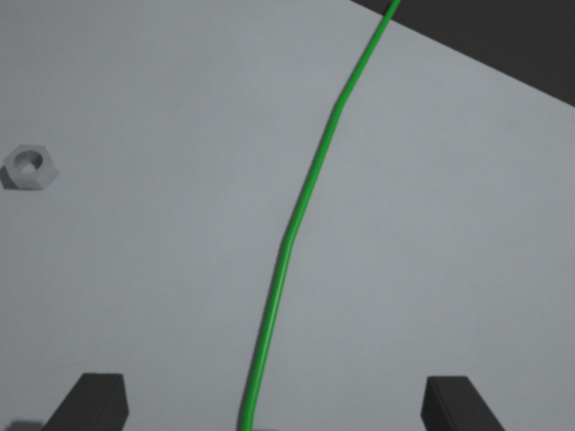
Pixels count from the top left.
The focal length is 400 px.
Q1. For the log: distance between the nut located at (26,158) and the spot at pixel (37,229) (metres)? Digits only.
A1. 0.032

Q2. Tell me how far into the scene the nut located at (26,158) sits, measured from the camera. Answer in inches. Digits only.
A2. 6.4

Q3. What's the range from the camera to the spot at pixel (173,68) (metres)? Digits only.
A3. 0.202

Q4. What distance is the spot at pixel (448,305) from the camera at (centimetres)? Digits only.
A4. 17.5

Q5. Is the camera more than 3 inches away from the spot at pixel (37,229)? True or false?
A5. true

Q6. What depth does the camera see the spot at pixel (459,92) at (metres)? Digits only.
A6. 0.235

